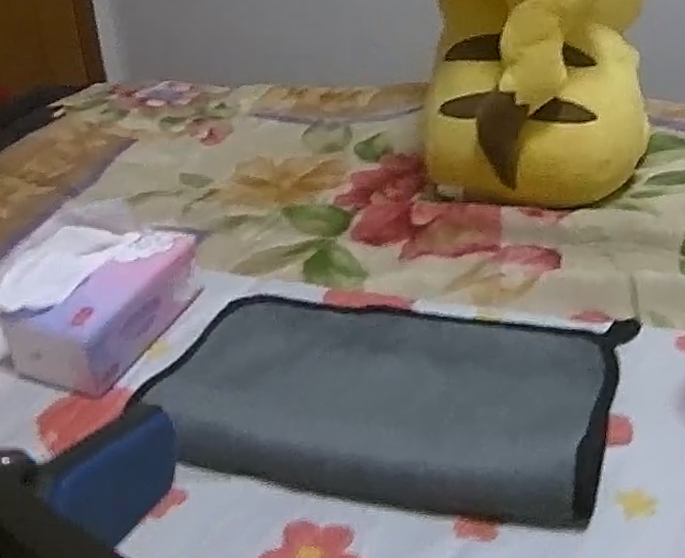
What's nearer the camera in this picture, point (482, 360) or the yellow plush toy at (535, 6)? Answer: point (482, 360)
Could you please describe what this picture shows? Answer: A grey cloth with dark edging, a pack of tissues and a yellow plush toy rest on a surface covered with flower-patterned fabric, with part of a blue and black gripper visible at the lower left.
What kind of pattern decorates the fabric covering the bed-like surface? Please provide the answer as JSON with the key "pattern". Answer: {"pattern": "floral"}
Guess how far point (54, 116) is from the lens. I need it in inches. Answer: 41.6
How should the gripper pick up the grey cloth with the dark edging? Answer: Pinch the cloth gently at an edge or at the small loop on its corner, and lift it slowly.
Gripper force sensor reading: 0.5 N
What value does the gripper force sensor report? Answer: It reports 0.5 N.
